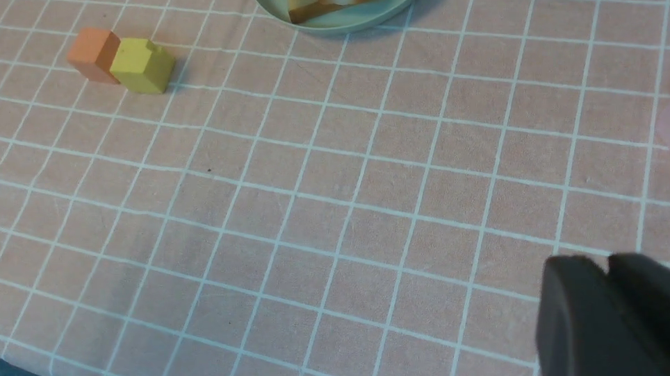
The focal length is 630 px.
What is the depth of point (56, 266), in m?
0.510
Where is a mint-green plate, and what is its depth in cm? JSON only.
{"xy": [366, 15], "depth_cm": 53.6}
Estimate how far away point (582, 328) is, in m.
0.088
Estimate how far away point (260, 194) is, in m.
0.489
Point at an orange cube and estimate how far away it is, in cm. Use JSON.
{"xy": [94, 48], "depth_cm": 55.8}
